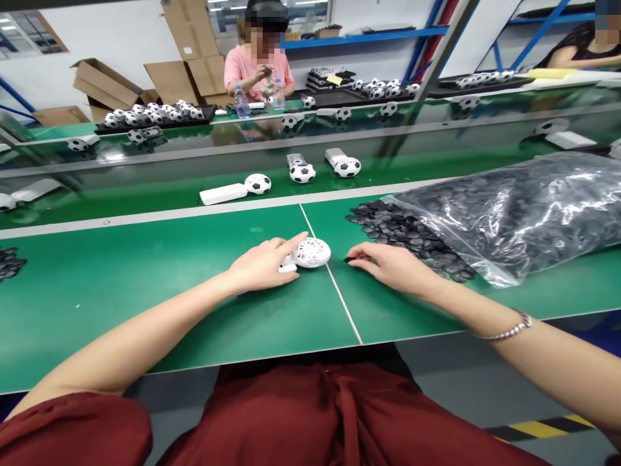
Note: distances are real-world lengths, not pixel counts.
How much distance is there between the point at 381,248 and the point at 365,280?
88 millimetres

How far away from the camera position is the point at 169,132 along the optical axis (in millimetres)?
839

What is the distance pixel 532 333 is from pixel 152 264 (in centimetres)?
51.5

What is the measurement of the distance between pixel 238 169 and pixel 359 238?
1.893 meters

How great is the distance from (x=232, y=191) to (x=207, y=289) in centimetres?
33.0

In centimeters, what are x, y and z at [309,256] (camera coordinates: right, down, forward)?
(-0.4, 4.7, 31.2)

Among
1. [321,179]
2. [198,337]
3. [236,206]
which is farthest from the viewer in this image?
[321,179]

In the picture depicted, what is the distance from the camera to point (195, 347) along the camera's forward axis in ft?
0.808

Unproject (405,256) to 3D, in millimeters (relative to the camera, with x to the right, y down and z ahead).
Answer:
(120, 39, 293)

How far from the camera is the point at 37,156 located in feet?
2.435

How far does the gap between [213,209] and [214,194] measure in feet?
0.150

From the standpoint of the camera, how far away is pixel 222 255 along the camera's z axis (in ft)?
1.184

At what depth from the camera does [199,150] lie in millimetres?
1588

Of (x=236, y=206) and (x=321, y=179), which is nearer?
(x=236, y=206)

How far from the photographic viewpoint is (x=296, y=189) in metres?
0.560

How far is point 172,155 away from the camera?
150.4cm

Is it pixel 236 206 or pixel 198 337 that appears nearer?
pixel 198 337

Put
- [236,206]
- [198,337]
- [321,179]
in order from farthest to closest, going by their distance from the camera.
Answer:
[321,179], [236,206], [198,337]

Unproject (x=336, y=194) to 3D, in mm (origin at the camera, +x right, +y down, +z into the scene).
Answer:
(58, -123, 492)

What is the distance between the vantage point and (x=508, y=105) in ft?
6.705

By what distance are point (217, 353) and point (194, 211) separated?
369 millimetres

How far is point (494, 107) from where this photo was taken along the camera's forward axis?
7.051 feet
